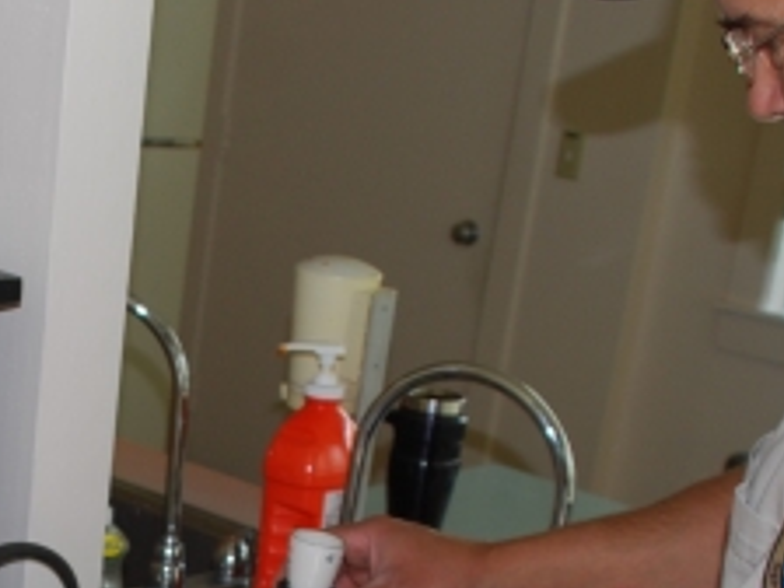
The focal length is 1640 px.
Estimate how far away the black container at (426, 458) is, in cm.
194.1
